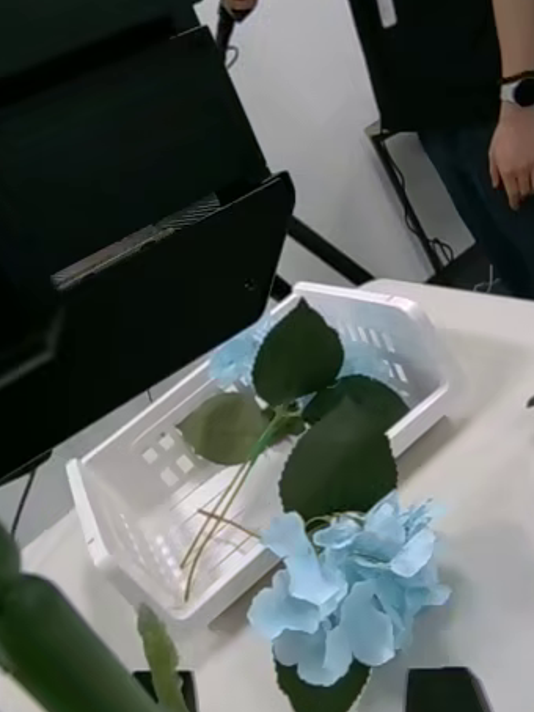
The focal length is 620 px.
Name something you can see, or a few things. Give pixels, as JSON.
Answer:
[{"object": "stem", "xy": [91, 708]}]

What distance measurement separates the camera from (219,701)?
1.533ft

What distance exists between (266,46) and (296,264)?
72.3 centimetres

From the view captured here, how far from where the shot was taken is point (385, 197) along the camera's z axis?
2.361 meters

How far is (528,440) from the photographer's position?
51.8 centimetres

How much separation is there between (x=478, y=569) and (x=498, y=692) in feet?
0.310

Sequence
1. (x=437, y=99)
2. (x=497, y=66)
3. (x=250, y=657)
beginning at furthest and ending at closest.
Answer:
1. (x=437, y=99)
2. (x=497, y=66)
3. (x=250, y=657)

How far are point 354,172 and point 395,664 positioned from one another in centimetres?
208.7

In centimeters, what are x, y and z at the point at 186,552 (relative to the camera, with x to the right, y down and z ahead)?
(-8.4, 20.5, 64.0)

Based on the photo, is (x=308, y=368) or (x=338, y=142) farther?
(x=338, y=142)

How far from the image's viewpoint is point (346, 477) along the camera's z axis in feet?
1.419

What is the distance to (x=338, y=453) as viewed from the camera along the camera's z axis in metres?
0.437

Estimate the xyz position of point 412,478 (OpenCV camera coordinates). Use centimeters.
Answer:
(13.3, 11.3, 55.8)

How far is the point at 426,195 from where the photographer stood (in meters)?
2.416

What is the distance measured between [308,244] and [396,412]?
0.713 metres

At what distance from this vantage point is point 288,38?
2.076 metres

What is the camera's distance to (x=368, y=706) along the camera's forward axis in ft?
1.303

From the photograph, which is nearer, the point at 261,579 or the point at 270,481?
the point at 261,579
